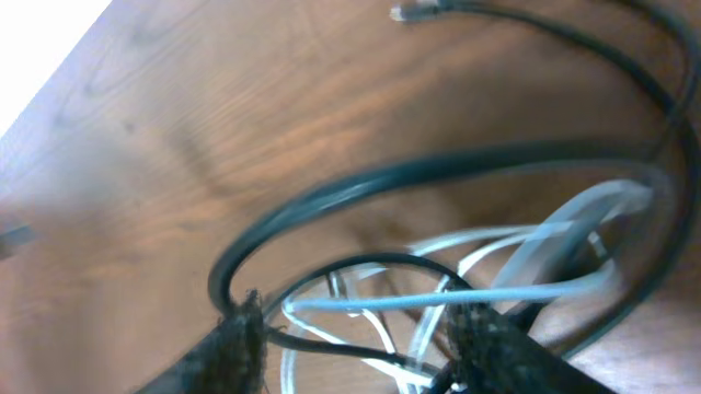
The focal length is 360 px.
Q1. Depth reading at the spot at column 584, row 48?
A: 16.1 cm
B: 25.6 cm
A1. A: 16.1 cm

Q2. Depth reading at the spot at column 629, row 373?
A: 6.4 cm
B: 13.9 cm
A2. B: 13.9 cm

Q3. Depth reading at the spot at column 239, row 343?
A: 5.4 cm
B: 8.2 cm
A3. B: 8.2 cm

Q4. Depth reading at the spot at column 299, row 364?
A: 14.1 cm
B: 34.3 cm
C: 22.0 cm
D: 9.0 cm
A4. C: 22.0 cm

